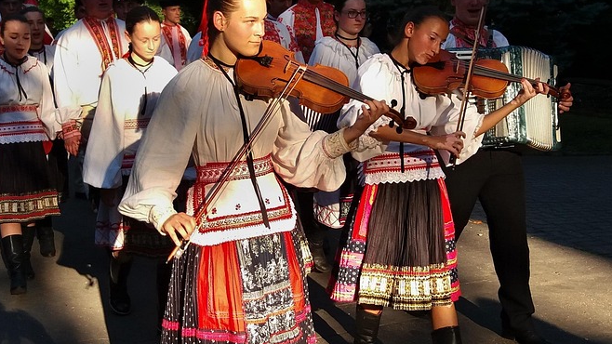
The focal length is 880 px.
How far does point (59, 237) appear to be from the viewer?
7969 mm

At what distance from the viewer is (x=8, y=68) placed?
21.0 feet

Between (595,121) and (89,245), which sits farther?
(595,121)

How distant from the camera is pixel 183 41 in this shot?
8.65m

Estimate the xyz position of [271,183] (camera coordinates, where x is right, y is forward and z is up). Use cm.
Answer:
(-14, 348, -5)

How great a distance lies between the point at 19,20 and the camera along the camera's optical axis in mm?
6381

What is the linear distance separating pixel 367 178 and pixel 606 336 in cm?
197

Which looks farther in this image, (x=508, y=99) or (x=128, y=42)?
(x=128, y=42)

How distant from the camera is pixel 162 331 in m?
3.62

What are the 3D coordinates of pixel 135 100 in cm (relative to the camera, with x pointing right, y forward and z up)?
(-112, 574, 47)

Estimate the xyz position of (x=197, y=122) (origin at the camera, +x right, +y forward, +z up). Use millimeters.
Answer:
(-408, 3305, 187)

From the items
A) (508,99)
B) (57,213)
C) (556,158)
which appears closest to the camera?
(508,99)

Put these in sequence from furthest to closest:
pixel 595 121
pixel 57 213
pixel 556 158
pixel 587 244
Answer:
pixel 595 121, pixel 556 158, pixel 587 244, pixel 57 213

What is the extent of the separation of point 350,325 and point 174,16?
484 cm

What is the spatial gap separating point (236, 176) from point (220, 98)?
310mm

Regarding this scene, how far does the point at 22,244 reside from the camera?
20.9 ft

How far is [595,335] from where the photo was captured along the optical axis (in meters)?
5.43

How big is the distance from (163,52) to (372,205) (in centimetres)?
346

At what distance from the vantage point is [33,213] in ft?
20.8

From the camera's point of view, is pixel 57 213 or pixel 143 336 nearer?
pixel 143 336

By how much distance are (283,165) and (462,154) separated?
127 cm

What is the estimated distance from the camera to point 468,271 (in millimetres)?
6858

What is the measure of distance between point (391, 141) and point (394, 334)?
1.73m
